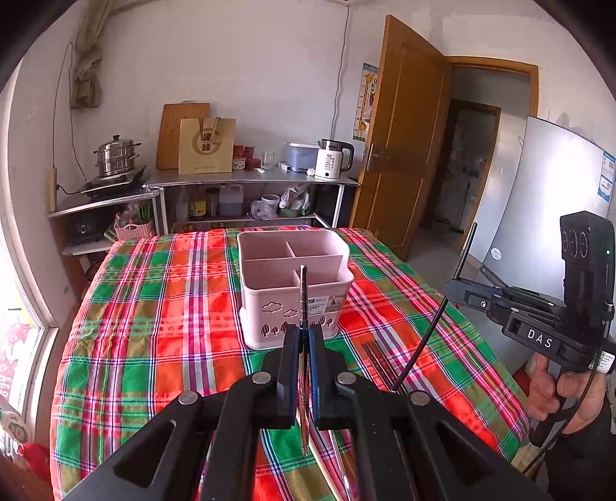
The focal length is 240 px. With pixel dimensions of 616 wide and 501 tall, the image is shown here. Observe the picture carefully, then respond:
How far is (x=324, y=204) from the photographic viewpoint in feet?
5.393

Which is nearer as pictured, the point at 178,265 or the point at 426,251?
the point at 178,265

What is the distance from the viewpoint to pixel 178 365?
0.272m

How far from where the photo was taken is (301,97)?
1.327 meters

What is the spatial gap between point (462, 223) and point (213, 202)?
3920 millimetres

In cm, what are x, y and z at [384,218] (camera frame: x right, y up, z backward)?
(58.1, 37.7, -165.4)

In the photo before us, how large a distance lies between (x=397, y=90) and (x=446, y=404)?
159.8 centimetres

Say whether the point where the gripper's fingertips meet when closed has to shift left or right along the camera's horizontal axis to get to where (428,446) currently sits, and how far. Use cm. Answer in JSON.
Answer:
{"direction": "right", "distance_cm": 3.4}

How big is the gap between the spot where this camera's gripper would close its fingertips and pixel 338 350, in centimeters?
23.7

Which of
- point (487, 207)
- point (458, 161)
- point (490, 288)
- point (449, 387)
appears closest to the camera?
point (490, 288)

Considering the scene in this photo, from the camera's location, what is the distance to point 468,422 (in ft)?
0.764

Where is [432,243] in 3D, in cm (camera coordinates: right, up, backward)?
(163.6, 33.5, -272.2)

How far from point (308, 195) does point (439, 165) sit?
7.789ft

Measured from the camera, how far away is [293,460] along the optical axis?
0.199 metres

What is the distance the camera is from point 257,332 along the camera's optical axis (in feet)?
1.027

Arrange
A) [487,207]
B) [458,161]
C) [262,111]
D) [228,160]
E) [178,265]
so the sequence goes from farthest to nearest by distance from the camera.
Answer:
[458,161] → [487,207] → [262,111] → [228,160] → [178,265]

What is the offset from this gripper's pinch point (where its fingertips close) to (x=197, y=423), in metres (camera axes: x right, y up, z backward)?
(-0.034, -0.014, 0.072)

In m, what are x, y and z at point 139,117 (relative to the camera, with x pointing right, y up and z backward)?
(-1.059, 0.969, -0.990)

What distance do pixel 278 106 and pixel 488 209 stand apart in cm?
248.5

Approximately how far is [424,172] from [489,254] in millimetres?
1032

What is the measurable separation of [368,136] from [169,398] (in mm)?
1503

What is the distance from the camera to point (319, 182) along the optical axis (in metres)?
1.238

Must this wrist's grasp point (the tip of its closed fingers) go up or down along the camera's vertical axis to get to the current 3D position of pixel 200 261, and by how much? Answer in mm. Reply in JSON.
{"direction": "up", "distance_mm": 52}

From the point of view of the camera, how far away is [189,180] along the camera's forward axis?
3.290 feet

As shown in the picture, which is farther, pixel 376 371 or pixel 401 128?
pixel 401 128

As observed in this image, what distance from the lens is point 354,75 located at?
1315mm

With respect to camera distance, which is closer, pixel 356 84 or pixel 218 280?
pixel 218 280
